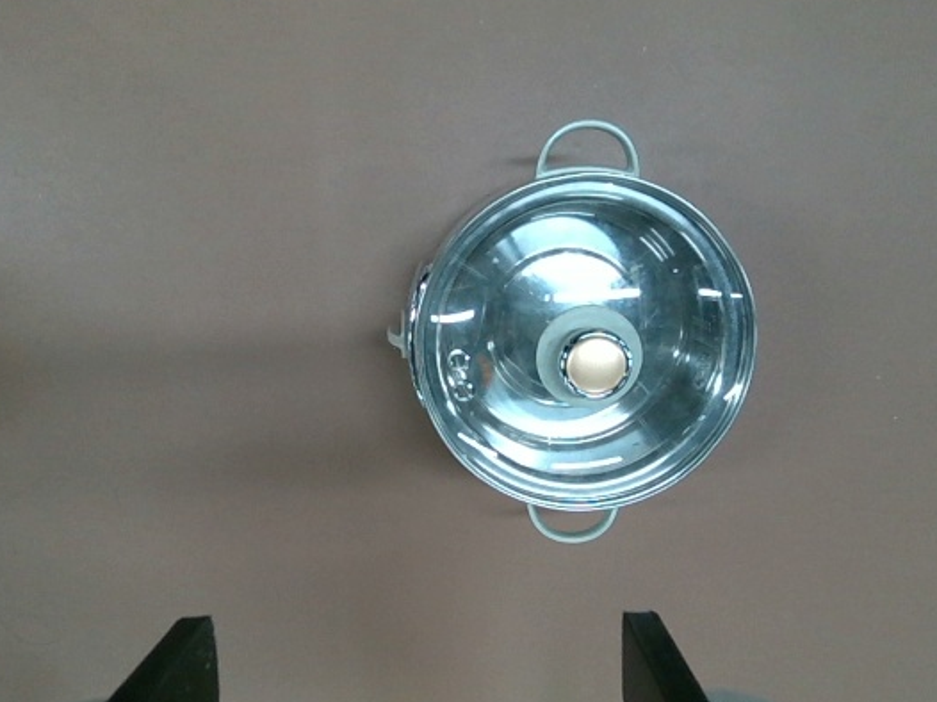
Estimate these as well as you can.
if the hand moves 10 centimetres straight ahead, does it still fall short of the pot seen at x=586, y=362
Yes
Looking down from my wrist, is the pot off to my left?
No
